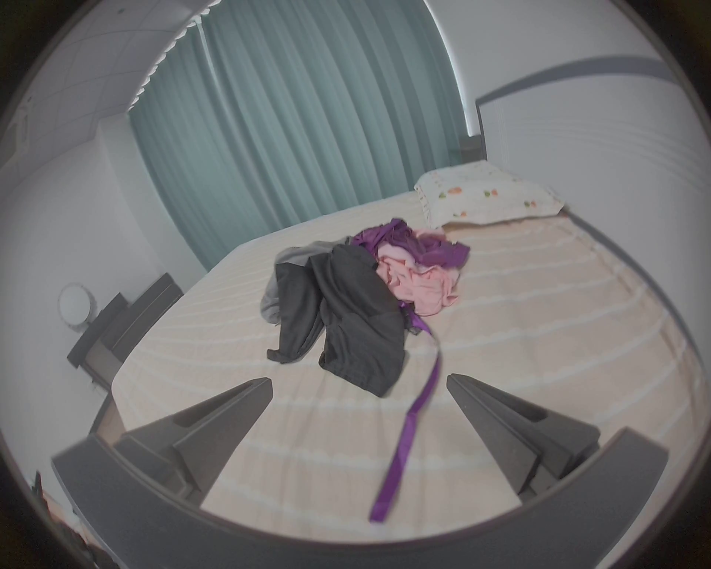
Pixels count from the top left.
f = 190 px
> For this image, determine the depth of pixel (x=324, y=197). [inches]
Roughly 59.0 in from the viewpoint.
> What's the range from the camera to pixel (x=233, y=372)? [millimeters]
Maybe 361 mm.
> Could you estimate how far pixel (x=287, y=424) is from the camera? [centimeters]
About 24.3 cm.
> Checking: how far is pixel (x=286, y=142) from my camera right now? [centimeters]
Roughly 124.2 cm from the viewpoint.
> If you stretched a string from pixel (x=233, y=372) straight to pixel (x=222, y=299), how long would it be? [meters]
My estimate is 0.466 m.
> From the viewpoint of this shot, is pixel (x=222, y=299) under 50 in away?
Yes
